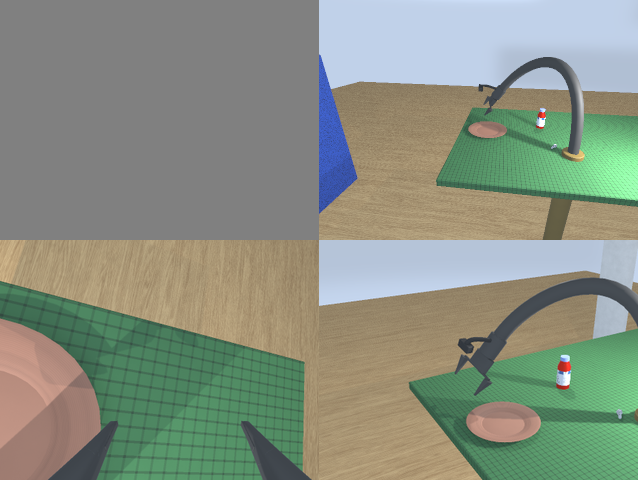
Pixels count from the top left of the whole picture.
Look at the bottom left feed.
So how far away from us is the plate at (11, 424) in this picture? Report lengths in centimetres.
~16.9 centimetres
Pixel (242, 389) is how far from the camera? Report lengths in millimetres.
~224 millimetres
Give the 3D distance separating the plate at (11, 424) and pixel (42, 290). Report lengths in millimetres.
~971 millimetres
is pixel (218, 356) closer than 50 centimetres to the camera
yes
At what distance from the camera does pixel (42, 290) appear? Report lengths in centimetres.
~94.0 centimetres
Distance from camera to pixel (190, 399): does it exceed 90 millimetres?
yes
